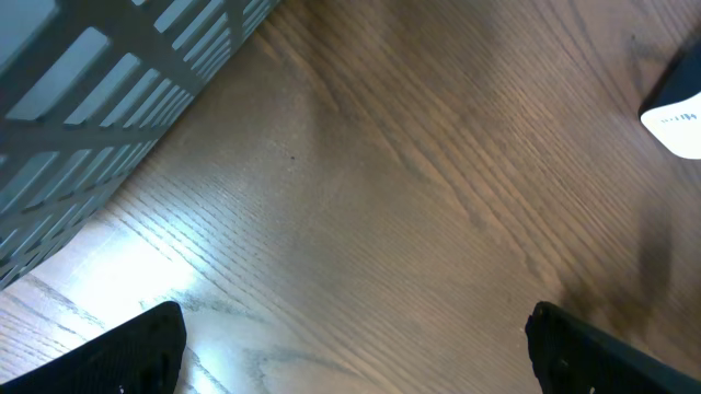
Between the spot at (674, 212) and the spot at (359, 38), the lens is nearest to the spot at (359, 38).
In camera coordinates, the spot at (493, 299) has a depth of 14 in.
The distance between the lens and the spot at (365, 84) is 12 in.
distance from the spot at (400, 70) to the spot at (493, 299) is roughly 10 in
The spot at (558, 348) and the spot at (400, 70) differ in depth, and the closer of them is the spot at (558, 348).
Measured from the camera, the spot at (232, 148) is 11 in away.
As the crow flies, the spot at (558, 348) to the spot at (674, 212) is 18 in.
